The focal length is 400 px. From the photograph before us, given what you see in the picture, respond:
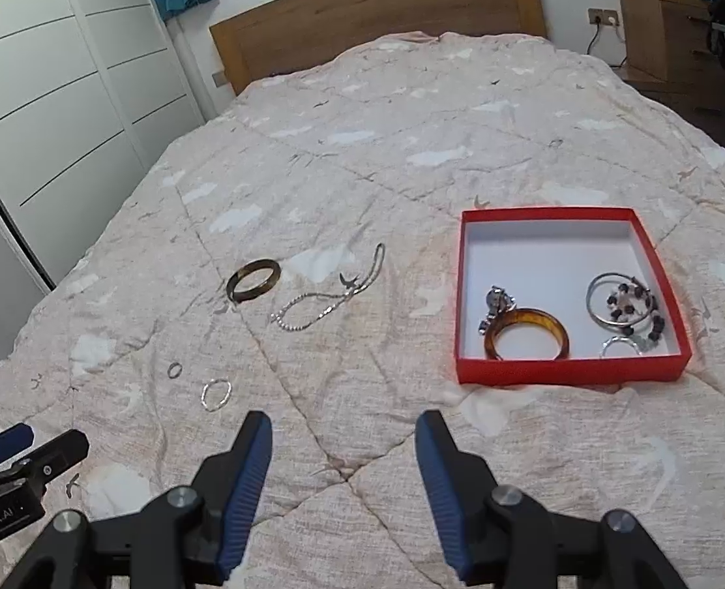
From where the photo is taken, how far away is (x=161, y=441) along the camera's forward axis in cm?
35.0

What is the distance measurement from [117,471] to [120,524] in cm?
35.9

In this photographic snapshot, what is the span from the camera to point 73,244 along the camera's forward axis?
1111 mm

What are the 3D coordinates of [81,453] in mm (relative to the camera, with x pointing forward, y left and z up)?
(173, 160, -89)

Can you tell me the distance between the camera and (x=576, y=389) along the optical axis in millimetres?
267

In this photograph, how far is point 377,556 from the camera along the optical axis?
224 millimetres

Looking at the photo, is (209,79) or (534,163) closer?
(534,163)

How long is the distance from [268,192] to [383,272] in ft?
1.229

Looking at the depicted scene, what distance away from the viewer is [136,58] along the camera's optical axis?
4.608ft

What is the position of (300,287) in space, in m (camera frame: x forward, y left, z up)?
(0.462, 0.072, 0.008)

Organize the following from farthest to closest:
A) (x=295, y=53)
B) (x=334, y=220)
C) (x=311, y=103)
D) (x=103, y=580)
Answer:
(x=295, y=53)
(x=311, y=103)
(x=334, y=220)
(x=103, y=580)

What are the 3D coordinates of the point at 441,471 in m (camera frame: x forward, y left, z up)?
(0.087, -0.019, -0.041)

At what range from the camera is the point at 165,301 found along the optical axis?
514 mm

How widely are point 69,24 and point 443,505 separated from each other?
1.846 meters

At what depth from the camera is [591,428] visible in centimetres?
24.4

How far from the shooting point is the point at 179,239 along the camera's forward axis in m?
0.678

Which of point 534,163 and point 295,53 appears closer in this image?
point 534,163

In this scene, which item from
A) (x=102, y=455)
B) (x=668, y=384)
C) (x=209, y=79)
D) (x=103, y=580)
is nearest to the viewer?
(x=103, y=580)

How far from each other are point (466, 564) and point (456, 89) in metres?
1.146

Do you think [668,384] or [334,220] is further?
[334,220]

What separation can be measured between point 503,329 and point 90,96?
1643 mm

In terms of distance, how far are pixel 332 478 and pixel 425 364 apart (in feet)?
0.405

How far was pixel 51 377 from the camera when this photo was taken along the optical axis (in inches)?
18.42
